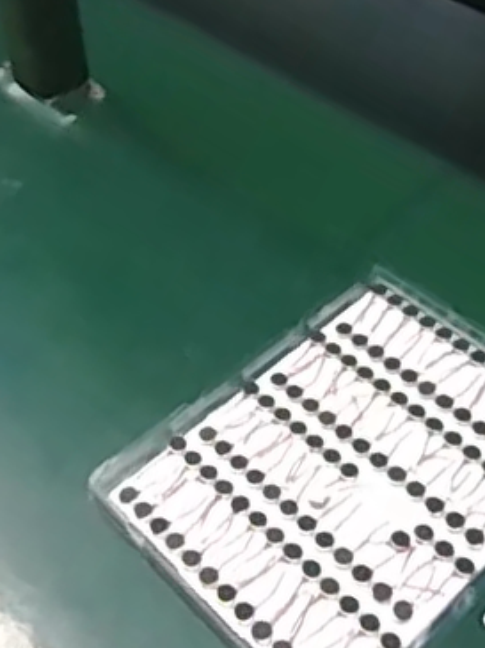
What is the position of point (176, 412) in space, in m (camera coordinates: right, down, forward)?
(-0.034, 0.045, 0.525)

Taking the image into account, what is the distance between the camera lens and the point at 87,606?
1.536 ft

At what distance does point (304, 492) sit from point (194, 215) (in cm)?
22.6

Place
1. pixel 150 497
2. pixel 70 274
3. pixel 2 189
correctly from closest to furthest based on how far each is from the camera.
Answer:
pixel 150 497 → pixel 70 274 → pixel 2 189

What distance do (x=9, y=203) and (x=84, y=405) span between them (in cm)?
18.6

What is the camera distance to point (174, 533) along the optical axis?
0.48 m

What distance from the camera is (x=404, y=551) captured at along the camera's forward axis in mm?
474

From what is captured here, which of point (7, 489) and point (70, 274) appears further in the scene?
point (70, 274)

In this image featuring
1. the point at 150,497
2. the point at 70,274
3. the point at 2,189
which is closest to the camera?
the point at 150,497

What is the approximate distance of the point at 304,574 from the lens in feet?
1.54

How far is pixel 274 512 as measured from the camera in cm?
49.1

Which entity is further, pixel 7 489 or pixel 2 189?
pixel 2 189

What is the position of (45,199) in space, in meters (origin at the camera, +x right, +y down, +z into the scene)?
(-0.129, -0.082, 0.658)

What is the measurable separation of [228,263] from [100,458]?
0.15 metres

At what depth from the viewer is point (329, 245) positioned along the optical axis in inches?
25.10

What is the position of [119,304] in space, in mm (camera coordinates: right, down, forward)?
(-71, -12, 585)

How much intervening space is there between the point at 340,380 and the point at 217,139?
9.56 inches

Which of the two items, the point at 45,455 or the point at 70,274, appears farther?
the point at 70,274

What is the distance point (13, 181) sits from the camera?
0.67 meters

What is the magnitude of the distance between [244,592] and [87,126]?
375 millimetres

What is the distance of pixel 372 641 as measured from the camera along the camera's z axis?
447 mm

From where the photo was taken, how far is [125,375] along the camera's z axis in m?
0.55

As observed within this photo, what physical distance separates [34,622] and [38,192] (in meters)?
0.30
